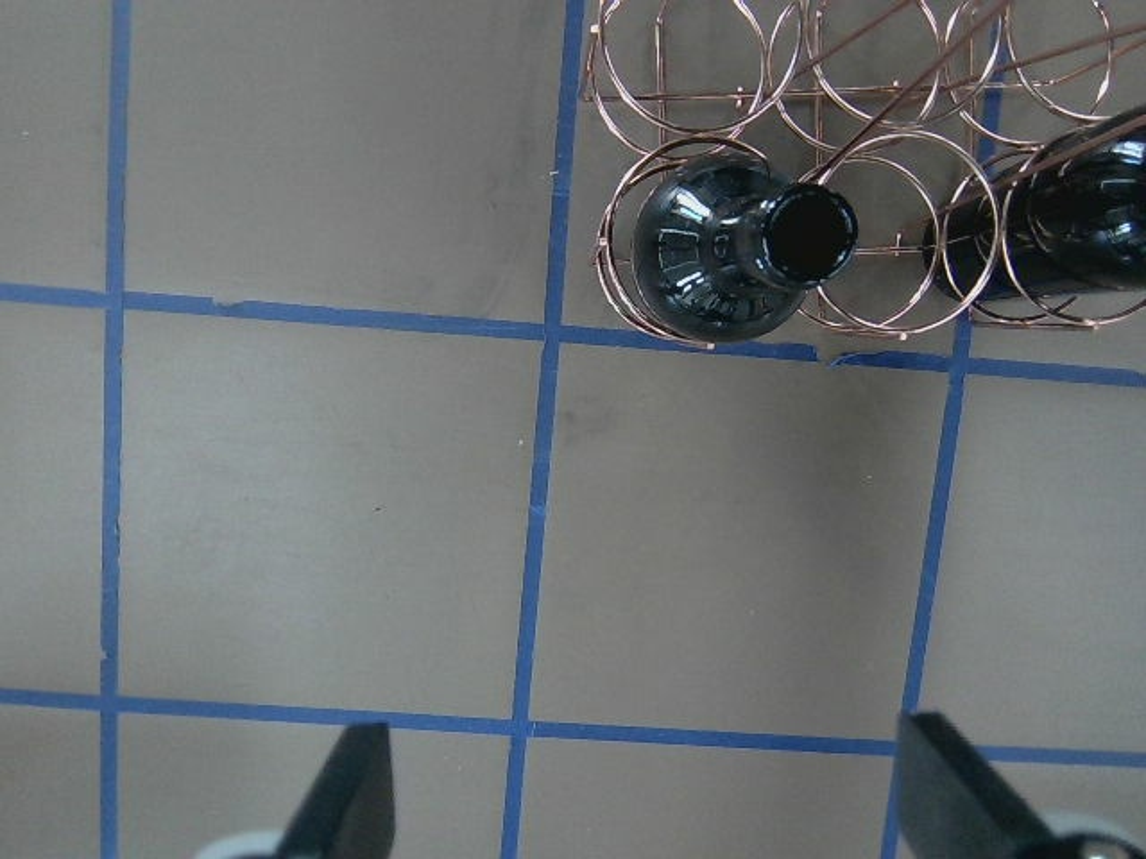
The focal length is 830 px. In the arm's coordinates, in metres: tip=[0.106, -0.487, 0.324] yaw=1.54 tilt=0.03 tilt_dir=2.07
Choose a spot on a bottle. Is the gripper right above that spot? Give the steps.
Bottle: at (722, 258)
Spot straight below the gripper: (585, 486)
Offset right in the image ~ 0.042 m
Offset up in the image ~ 0.106 m
Image right, in the arm's axes = (cos(yaw), sin(yaw)) = (cos(1.54), sin(1.54)) = (0.031, 1.000)
Image up, in the arm's axes = (-sin(yaw), cos(yaw)) = (-1.000, 0.031)
Move = offset right * image right + offset up * image up = 0.042 * (0.031, 1.000) + 0.106 * (-1.000, 0.031) = (-0.105, 0.045) m
New position = tip + move = (0.106, -0.487) + (-0.105, 0.045) = (0.001, -0.442) m
Length of the move = sqrt((-0.105)**2 + 0.045**2) = 0.114 m
Lined up (within 0.02 m)? 0.114 >= 0.02, so no
